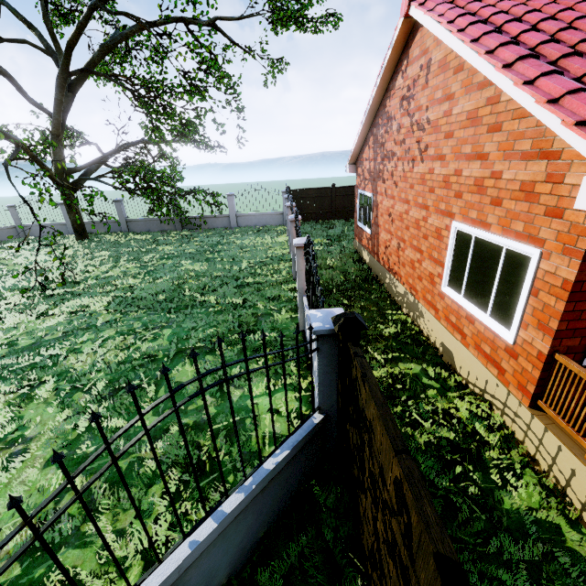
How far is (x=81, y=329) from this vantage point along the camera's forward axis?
8.30m

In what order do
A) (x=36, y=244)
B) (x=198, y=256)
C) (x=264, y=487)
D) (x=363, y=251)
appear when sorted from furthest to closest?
(x=36, y=244), (x=198, y=256), (x=363, y=251), (x=264, y=487)

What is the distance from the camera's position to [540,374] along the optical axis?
3.82 metres

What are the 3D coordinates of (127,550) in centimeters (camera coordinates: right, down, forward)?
(-191, 298, 338)

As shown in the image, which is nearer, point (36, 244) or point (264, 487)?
point (264, 487)

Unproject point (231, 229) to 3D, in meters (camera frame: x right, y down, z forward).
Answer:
(-4.25, -4.37, 20.12)

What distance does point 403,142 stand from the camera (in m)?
7.41

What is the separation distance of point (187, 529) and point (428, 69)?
8.84 m

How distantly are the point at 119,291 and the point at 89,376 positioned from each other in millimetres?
4744

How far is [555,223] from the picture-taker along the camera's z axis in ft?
11.3

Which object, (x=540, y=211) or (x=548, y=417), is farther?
(x=548, y=417)

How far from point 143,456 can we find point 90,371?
331cm

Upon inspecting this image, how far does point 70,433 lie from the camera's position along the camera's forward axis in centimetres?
497

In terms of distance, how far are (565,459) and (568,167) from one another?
11.2ft

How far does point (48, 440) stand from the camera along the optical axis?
16.0 feet

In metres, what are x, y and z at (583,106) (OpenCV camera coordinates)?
(2.87, -1.84, 2.90)

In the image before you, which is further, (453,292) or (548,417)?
(453,292)

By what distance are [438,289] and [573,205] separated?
312 centimetres

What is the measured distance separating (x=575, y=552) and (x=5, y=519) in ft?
22.5

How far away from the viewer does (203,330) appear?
25.8 feet

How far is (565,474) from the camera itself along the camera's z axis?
11.7 feet

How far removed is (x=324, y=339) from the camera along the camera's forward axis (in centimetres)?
337

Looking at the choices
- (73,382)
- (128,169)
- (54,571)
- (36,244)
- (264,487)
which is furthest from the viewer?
(36,244)
